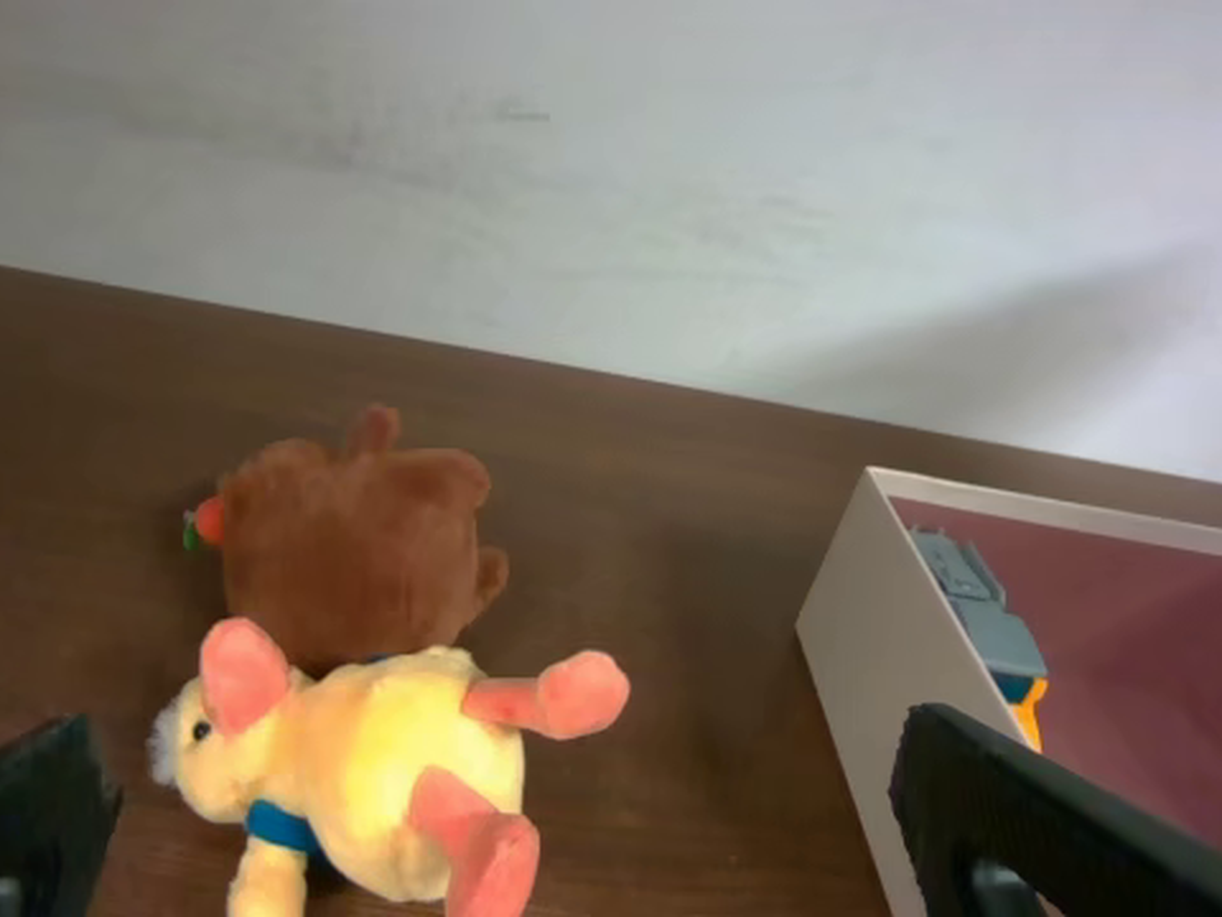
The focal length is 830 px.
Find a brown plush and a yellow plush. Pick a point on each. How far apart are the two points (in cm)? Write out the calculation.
Brown plush: at (360, 569), depth ≈ 28.9 cm
Yellow plush: at (365, 762), depth ≈ 21.9 cm
Offset in the image plane ≈ 4.5 cm
Depth offset = 28.9 − 21.9 = 7.0 cm
Total distance = √(offset in the image plane² + depth offset²) = √(4.5² + 7.0²) = 8.3 cm
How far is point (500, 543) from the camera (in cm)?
42.1
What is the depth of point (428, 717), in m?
0.227
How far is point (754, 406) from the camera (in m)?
0.622
